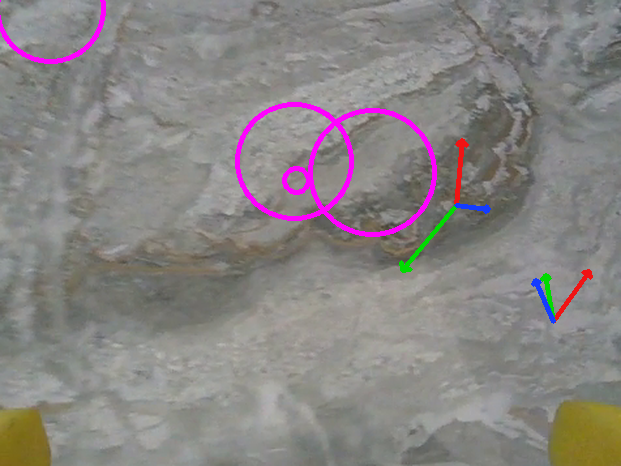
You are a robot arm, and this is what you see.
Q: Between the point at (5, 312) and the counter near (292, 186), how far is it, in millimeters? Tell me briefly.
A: ~132 millimetres
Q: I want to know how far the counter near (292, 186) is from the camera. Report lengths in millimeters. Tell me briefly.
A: I'd say 225 millimetres.
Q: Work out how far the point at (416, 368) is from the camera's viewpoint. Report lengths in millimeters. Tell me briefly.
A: The camera is 194 millimetres from the point at (416, 368).
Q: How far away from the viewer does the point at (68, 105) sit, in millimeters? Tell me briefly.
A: Estimated at 245 millimetres.
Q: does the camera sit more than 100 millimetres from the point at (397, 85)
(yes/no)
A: yes
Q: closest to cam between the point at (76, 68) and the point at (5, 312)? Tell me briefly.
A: The point at (5, 312) is nearer the lens.
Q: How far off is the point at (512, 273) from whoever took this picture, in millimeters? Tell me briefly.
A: The camera is 207 millimetres from the point at (512, 273).
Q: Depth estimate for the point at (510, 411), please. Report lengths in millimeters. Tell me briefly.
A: About 187 millimetres from the camera.
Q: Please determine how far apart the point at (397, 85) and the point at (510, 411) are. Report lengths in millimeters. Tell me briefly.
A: Looks like 150 millimetres.
